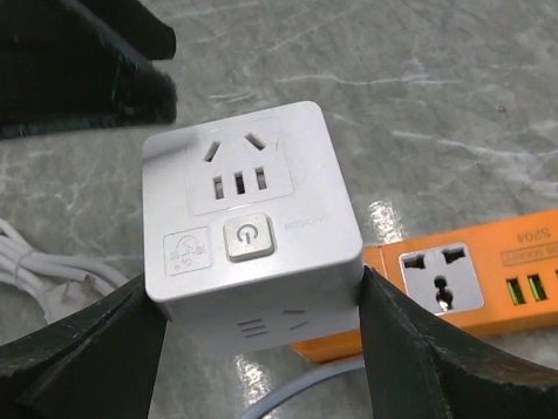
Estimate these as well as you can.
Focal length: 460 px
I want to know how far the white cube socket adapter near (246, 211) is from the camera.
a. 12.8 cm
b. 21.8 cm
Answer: a
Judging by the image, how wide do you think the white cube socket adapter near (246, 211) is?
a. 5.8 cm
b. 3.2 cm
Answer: a
